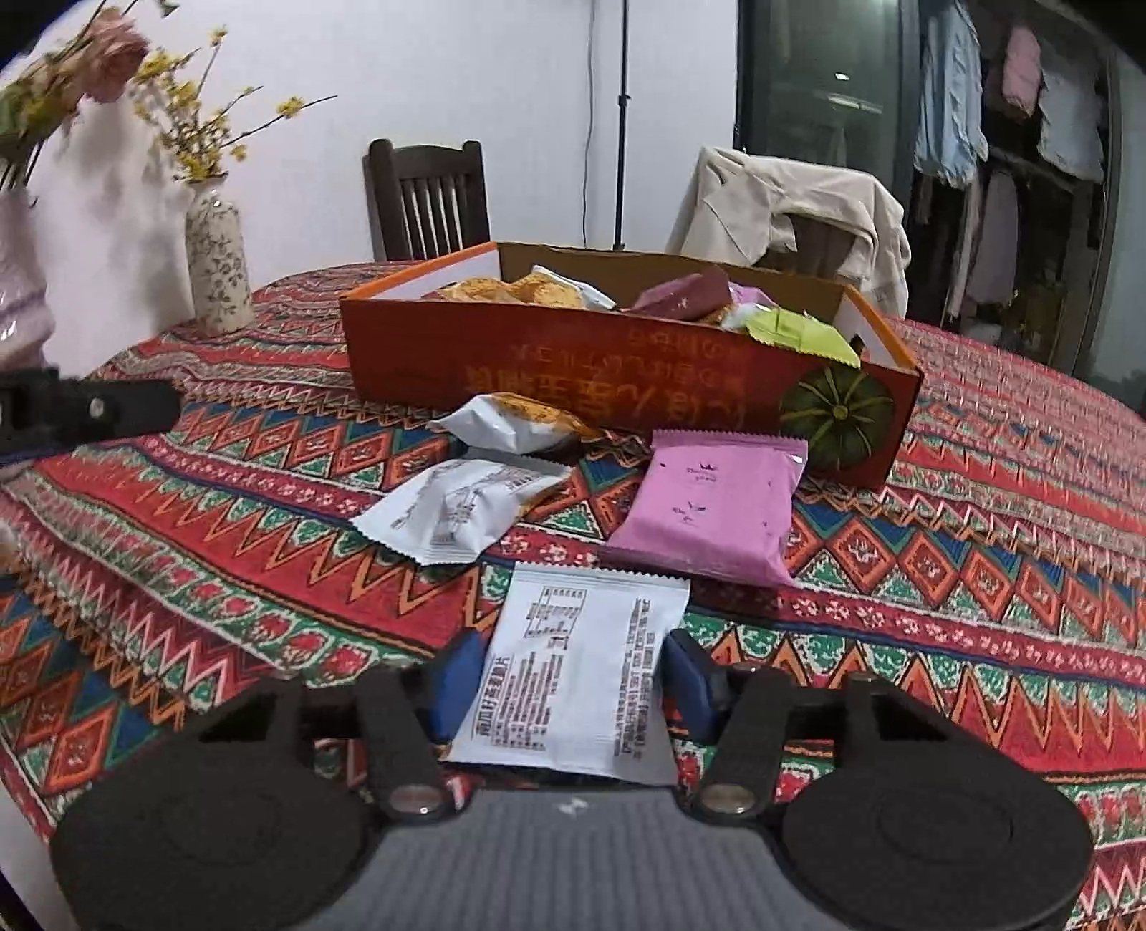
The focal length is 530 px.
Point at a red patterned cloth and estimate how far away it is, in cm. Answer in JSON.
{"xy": [197, 561], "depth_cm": 19.9}
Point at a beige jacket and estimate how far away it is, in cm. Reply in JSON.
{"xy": [742, 202], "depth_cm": 101.2}
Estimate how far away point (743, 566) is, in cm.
18.3
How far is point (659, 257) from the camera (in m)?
0.422
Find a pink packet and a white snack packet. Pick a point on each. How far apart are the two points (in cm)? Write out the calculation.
Pink packet: pixel (710, 508), depth: about 20.4 cm
White snack packet: pixel (459, 505), depth: about 20.8 cm
Offset across the image: about 9.8 cm
Depth offset = 20.8 - 20.4 = 0.4 cm
Straight-line distance = sqrt(offset across the image^2 + depth offset^2) = sqrt(9.8^2 + 0.4^2) = 9.8 cm
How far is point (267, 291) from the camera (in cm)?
63.4
